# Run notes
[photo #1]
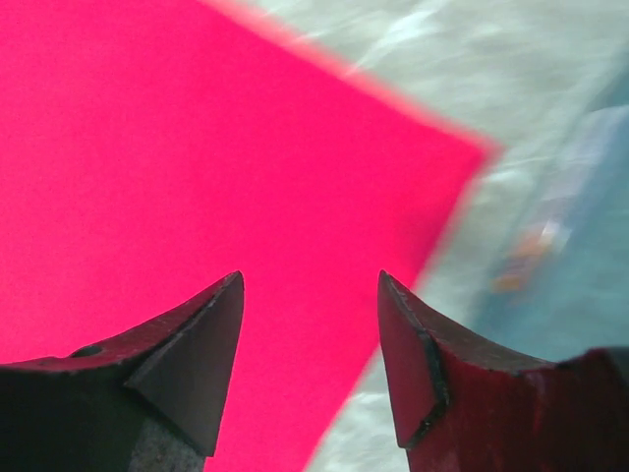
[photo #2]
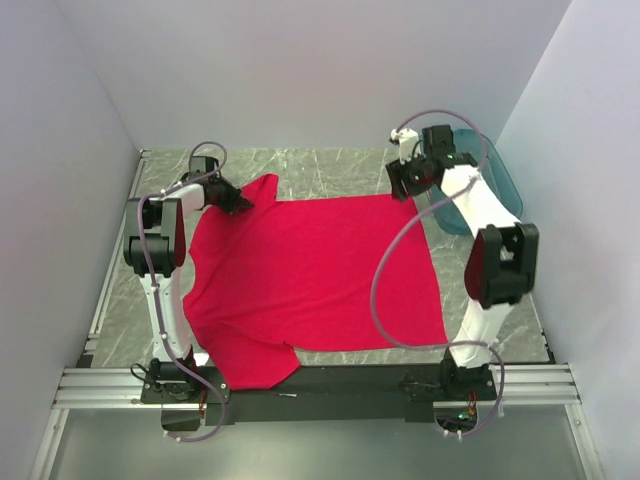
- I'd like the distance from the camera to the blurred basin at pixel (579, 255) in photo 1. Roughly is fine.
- About 28 centimeters
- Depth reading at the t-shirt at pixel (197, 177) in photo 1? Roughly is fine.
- About 27 centimeters
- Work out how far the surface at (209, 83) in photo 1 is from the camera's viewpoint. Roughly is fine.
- About 26 centimeters
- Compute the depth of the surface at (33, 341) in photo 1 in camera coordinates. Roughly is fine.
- About 29 centimeters
